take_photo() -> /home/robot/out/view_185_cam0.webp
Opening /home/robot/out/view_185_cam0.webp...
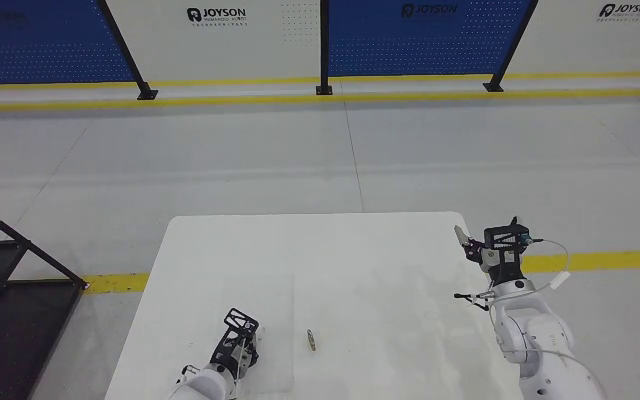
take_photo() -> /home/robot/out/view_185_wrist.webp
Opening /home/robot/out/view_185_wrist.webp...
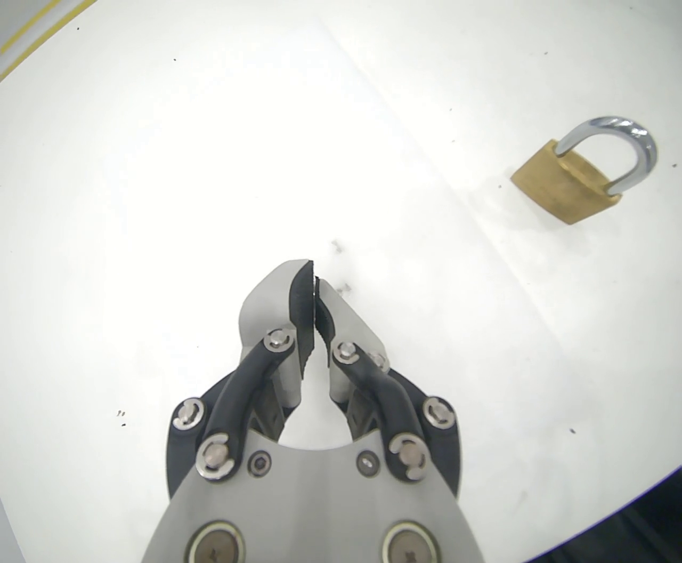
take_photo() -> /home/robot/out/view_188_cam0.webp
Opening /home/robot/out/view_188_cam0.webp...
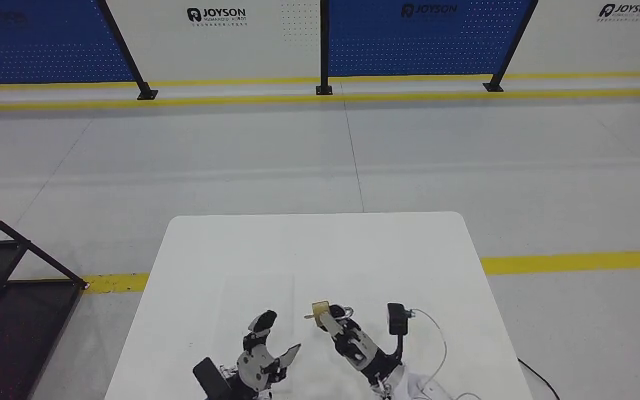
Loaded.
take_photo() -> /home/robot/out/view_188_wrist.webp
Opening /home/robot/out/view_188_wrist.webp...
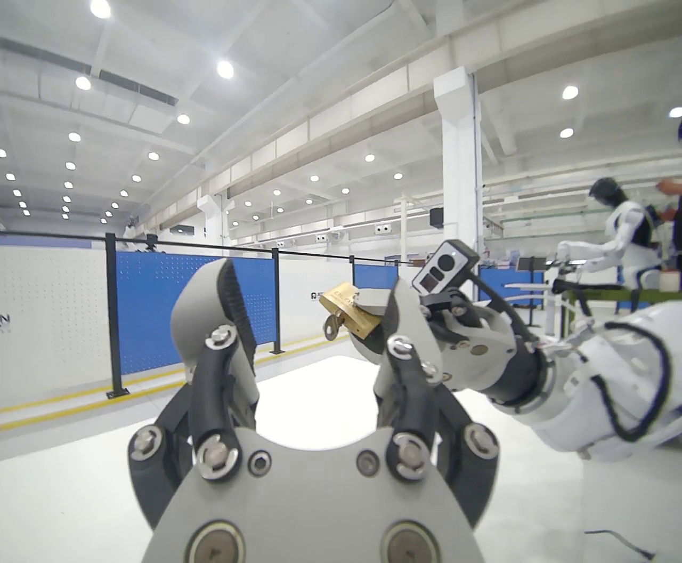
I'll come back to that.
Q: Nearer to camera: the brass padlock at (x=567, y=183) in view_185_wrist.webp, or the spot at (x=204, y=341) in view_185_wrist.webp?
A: brass padlock at (x=567, y=183) in view_185_wrist.webp
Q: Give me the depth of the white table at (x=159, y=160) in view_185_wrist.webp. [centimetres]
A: 18.8
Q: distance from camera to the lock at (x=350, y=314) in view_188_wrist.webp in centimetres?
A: 18.7
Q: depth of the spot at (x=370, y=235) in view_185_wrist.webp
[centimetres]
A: 15.7
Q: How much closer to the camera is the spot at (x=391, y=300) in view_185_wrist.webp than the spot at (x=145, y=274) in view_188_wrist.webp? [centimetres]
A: 174.4
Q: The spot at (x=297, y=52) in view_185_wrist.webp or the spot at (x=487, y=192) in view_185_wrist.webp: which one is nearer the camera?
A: spot at (x=487, y=192) in view_185_wrist.webp
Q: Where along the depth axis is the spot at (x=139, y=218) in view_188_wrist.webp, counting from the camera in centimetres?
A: 771.2
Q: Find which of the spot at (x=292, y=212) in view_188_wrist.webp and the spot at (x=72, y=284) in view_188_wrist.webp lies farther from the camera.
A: spot at (x=292, y=212) in view_188_wrist.webp
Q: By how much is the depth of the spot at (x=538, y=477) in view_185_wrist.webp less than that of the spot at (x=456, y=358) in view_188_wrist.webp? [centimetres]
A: 6.0
